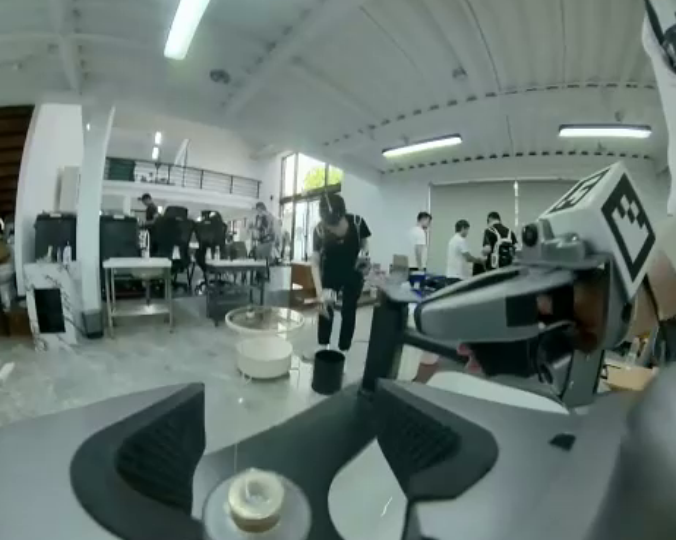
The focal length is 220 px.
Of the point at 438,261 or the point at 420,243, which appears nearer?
the point at 420,243

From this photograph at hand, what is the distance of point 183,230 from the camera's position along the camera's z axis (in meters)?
2.502

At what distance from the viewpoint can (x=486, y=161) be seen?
171.23 inches

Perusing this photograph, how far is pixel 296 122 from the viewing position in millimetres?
3287

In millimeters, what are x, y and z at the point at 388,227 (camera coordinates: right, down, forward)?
(1332, -1106, 5825)

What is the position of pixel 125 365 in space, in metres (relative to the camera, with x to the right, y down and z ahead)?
(-1.861, 0.868, 1.310)

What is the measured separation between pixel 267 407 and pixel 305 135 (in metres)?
4.292

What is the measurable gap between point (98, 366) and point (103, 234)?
1674mm

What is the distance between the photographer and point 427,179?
16.979ft

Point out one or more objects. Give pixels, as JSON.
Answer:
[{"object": "bottle", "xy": [256, 533]}]

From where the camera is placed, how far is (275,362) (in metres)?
1.685

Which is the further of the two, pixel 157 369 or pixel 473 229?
pixel 473 229

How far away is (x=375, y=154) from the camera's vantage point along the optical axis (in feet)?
15.394

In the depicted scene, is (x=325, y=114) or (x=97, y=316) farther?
(x=325, y=114)

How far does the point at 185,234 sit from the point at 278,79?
2390 millimetres

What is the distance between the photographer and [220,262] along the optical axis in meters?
2.692

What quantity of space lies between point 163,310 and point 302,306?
2409 millimetres

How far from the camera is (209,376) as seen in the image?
1553 mm
